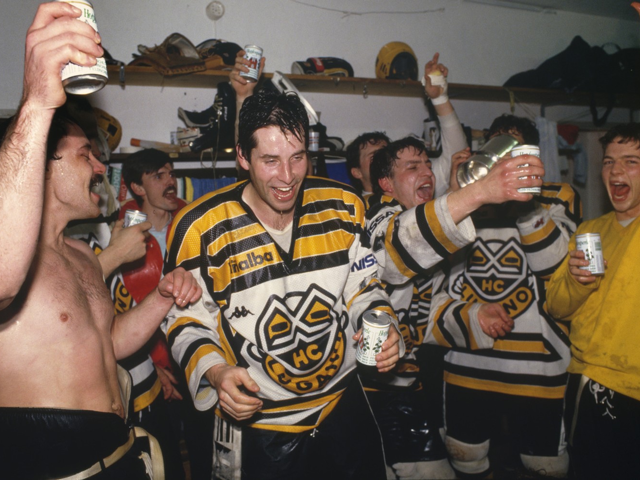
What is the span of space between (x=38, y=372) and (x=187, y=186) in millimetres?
2697

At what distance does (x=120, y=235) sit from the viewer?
91.0 inches

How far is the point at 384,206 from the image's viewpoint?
243cm

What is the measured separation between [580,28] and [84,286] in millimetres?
7153

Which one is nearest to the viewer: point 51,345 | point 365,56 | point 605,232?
point 51,345

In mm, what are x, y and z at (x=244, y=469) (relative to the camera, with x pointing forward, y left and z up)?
(1842, 309, -938)

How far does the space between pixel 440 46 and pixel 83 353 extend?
17.3 ft

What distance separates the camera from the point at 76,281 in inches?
69.7

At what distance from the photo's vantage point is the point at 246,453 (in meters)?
1.85

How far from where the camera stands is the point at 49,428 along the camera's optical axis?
1462 millimetres

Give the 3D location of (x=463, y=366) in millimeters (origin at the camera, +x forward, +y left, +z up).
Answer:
(2853, -908, -798)

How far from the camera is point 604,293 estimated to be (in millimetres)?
2097

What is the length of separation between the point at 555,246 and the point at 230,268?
169 centimetres

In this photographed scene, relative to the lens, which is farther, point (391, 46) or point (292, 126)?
point (391, 46)

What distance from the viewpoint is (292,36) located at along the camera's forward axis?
15.6 feet

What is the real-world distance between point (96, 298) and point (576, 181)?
632cm

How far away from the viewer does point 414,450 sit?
8.72ft

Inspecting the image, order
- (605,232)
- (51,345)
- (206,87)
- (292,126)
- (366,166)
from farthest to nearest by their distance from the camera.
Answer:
1. (206,87)
2. (366,166)
3. (605,232)
4. (292,126)
5. (51,345)

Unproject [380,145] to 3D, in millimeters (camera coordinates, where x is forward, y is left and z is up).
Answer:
(3622, -491, 762)

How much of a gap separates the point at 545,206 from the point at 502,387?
1134 mm

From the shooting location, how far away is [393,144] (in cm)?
304

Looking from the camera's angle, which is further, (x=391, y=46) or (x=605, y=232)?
(x=391, y=46)

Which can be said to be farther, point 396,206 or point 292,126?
point 396,206
